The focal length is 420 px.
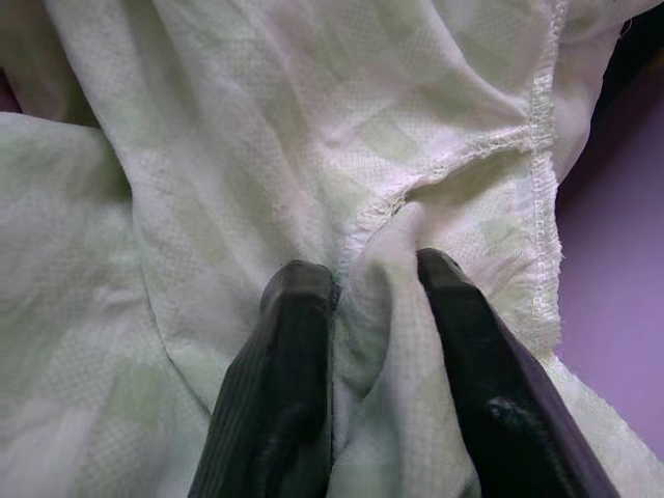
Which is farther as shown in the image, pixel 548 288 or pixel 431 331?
pixel 548 288

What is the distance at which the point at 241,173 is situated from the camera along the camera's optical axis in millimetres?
88

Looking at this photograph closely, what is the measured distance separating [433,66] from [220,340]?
78mm

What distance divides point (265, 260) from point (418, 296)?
38 millimetres

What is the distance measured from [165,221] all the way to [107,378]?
3.2 centimetres

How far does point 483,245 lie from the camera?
10.6 cm

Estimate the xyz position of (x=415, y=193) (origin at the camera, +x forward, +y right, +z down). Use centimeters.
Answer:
(9.9, 2.0, -1.2)

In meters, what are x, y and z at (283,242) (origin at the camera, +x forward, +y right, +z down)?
(0.093, -0.011, -0.001)

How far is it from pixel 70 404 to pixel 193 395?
0.073 ft

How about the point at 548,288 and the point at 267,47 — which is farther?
the point at 548,288

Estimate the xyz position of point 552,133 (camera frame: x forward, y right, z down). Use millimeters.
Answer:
(108, 57, -29)

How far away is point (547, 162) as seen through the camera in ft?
0.357

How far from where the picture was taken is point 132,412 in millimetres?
76

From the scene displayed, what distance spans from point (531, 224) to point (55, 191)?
0.108 meters

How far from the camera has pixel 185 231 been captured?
0.088 metres

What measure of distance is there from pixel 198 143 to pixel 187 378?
4.8cm

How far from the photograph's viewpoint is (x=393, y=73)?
0.096 meters

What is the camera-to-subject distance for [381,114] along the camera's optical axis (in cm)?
10.1

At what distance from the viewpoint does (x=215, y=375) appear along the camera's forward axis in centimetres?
8.7

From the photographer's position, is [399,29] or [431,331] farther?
[399,29]

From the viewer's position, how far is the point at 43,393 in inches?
2.81
